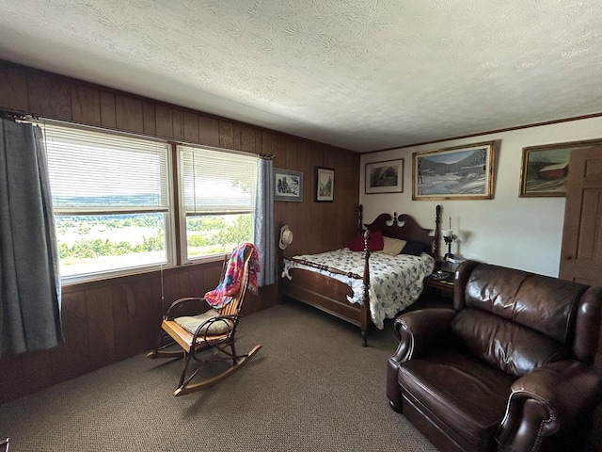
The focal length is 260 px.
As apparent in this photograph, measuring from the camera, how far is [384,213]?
4699 mm

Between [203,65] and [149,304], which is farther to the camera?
[149,304]

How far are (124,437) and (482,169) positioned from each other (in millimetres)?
4583

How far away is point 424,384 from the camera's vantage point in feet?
5.04

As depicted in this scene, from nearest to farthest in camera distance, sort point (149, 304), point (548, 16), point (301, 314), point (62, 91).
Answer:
1. point (548, 16)
2. point (62, 91)
3. point (149, 304)
4. point (301, 314)

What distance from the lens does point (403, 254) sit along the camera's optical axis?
13.2 feet

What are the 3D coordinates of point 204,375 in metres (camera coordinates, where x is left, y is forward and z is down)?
(0.83, 2.24, 1.28)

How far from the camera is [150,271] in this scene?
2.56 meters

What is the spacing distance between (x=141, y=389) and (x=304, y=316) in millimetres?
1874

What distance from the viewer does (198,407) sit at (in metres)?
1.89

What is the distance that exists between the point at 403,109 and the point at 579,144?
2037 mm

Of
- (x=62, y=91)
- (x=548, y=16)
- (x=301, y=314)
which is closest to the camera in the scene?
(x=548, y=16)

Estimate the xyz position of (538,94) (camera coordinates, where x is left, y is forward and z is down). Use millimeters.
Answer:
(-2086, 2279, -1152)

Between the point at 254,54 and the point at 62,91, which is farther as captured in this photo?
the point at 62,91

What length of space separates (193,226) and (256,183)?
0.96 m

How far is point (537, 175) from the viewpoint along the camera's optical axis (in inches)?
123

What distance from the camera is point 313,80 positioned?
204cm

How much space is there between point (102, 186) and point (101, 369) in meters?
1.62

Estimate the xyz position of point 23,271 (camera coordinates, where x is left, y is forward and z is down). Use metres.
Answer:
(2.00, 1.87, 0.33)

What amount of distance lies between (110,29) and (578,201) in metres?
4.13

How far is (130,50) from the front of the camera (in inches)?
65.2

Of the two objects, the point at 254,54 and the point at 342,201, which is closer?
the point at 254,54

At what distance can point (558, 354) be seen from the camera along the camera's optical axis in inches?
58.9
